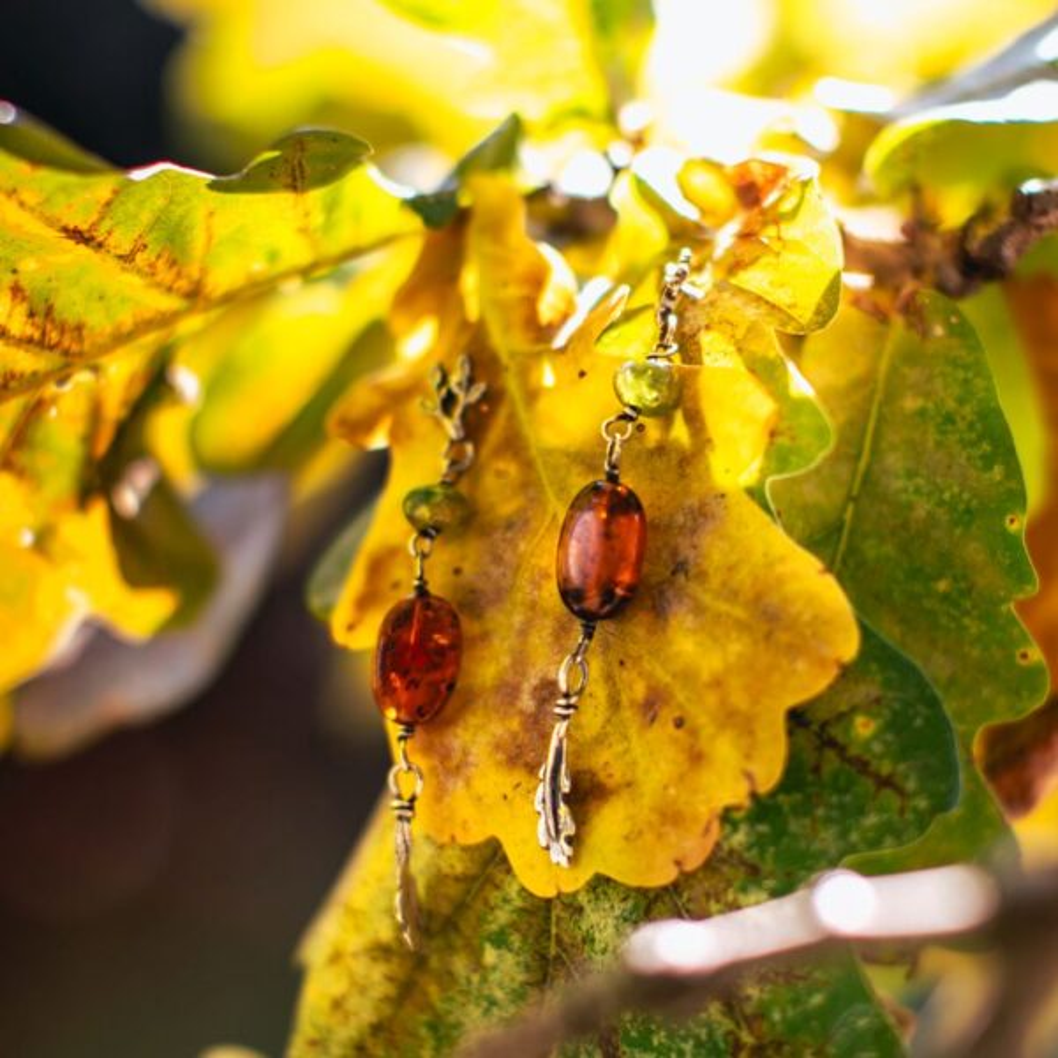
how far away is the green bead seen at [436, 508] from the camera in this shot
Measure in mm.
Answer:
233 mm
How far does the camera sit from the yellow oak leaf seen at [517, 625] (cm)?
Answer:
23.0 cm
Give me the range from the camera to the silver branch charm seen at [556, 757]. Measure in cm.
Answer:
21.6 cm
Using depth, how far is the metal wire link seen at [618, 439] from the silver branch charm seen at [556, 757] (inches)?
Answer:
1.3 in
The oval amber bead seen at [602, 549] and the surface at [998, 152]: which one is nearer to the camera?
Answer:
the oval amber bead seen at [602, 549]
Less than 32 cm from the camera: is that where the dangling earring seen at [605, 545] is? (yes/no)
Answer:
yes
